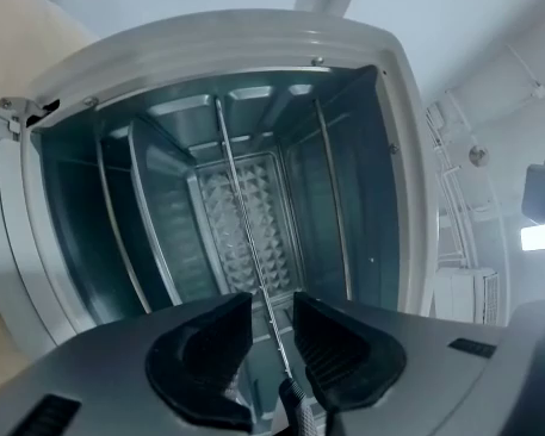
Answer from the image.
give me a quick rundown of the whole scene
The view looks into an open white-framed box with a shiny metal interior, a textured back panel and thin rods running across the front. A grey gripper with two black fingers reaches in from the bottom. Off to the right there's a pale wall with pipes or cables and a bright light.
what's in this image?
A gripper with black fingers is in front of an open, empty metal-lined compartment with vertical rods across its opening.
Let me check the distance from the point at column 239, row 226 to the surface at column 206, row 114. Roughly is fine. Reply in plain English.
approx 9 inches
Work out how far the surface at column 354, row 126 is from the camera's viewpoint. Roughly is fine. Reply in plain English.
About 5 inches from the camera.
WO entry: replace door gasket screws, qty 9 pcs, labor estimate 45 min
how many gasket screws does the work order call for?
It calls for 9 pcs.
